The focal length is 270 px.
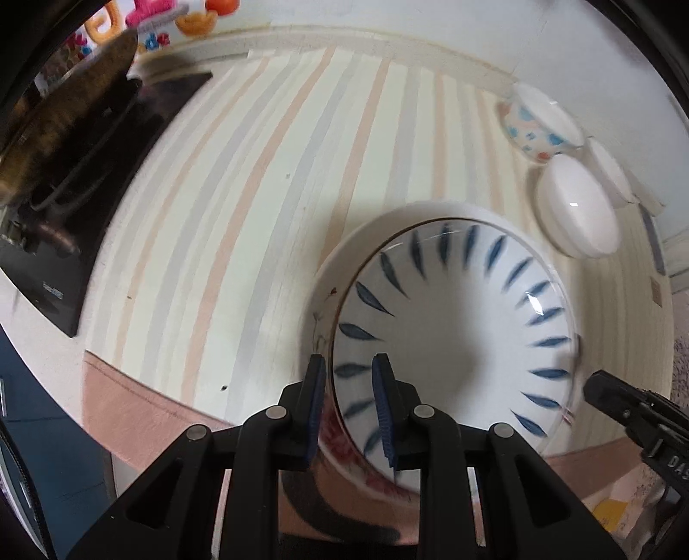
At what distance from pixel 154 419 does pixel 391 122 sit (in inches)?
14.27

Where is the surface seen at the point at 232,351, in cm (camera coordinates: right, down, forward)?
(-8.3, 4.3, 17.8)

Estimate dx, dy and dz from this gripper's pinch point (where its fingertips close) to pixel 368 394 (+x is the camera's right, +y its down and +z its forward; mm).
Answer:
(13, 24, 14)

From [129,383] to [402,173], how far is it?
12.18 inches

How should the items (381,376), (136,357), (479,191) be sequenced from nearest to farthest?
(381,376) < (136,357) < (479,191)

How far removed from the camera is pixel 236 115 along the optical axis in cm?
23.4

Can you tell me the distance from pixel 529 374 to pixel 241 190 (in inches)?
11.09

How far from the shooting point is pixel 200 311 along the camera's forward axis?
183mm

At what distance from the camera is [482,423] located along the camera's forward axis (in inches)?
6.18

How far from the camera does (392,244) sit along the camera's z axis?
0.154 meters

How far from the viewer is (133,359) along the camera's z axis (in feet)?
0.556

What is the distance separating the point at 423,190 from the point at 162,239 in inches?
9.51

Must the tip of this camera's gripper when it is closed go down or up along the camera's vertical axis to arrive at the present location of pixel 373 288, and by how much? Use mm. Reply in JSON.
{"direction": "up", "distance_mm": 37}

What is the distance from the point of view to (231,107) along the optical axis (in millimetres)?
238

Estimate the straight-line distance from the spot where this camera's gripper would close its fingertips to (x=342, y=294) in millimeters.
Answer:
38

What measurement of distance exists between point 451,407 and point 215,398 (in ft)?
0.560

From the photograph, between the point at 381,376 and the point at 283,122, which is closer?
the point at 381,376

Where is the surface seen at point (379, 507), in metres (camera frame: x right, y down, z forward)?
(0.025, 0.167, 0.155)

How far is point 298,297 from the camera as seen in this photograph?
7.45 inches

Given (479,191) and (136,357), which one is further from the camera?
(479,191)

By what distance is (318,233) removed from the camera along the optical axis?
0.663 ft

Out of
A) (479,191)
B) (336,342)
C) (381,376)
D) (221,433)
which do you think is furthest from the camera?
(479,191)

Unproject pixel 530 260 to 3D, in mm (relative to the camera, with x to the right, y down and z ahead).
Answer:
(137, -24, 162)

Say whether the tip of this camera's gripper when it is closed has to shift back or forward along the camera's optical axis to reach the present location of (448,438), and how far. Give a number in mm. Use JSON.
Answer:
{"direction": "back", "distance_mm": 68}

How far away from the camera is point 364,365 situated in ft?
0.493

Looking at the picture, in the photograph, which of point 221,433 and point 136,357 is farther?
point 136,357

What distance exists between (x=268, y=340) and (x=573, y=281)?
30.8 cm
